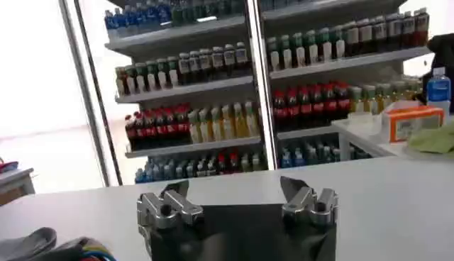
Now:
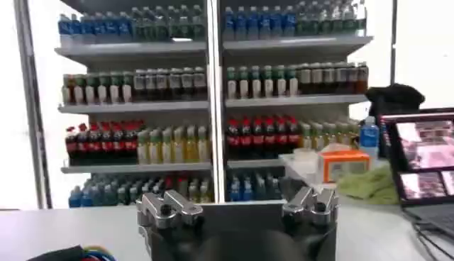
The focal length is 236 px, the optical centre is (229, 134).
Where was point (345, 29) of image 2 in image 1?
out of view
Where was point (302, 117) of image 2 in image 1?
[352, 80]
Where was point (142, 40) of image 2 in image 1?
[182, 23]
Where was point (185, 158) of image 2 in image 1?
[235, 134]
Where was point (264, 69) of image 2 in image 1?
[308, 35]
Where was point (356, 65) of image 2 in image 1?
[412, 14]
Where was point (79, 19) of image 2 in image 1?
[122, 12]
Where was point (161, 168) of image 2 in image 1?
[213, 146]
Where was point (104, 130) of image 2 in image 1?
[157, 115]
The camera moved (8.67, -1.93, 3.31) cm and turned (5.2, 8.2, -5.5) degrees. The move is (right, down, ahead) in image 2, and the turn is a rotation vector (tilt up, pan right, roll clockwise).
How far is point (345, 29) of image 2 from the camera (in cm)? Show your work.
Match in image 1: out of view, so can't triangulate
Estimated depth: about 140.9 cm
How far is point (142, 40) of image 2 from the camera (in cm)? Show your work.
Match in image 1: (182, 23)
Lens distortion: small
Corrected for the turn = (182, 23) rotated by (-5.2, -8.2, 5.5) degrees = (158, 39)
Shift in x = 158 - 142 = 16 px
Pixels from centre = 158 - 229 = -71 px
Depth = (focal length * move right - pixels from centre * move ahead) / shift = (236 * 8.67 - (-71) * 3.31) / 16 = (2046.12 - (-235.01)) / 16 = 2281.13 / 16 = 142.6 cm
